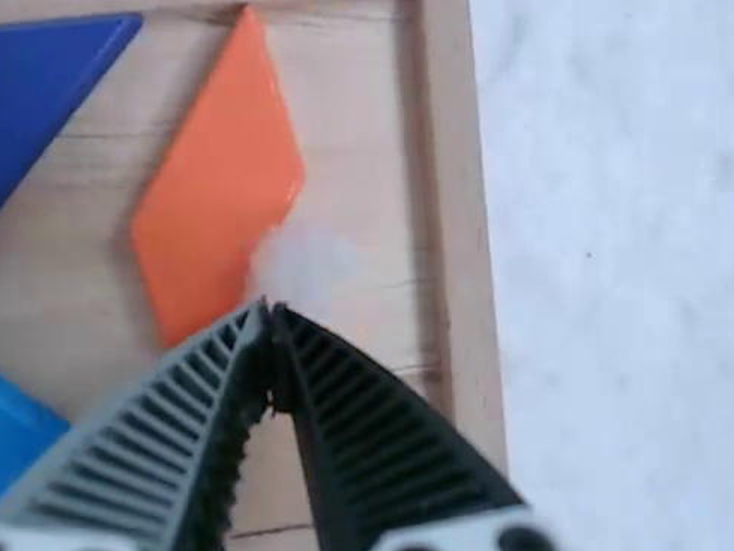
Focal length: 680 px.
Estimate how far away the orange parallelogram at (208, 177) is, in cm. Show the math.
True size ≈ 2.7 cm
Endpoints: (164, 153), (285, 218)
Size in pixels = √((285 − 164)² + (218 − 153)²) = 137 px
Depth = focal length × true size ÷ size in pixels = 680 × 2.7 ÷ 137 = 13.4 cm
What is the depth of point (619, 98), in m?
0.145
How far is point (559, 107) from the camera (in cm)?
14.4
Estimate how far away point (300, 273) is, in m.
0.137
